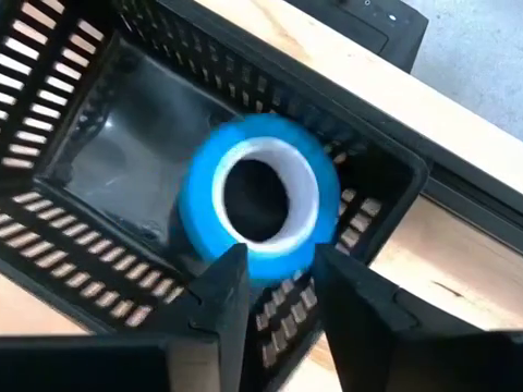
> To slide the black basket at [38, 207] away from the centre of the photo, which side of it should I push, right or left?
1: left 2: right
2
> In a left-to-right mirrored copy of this picture, which half holds the part of the black basket at [38, 207]: right or left?
1: left 2: right
2
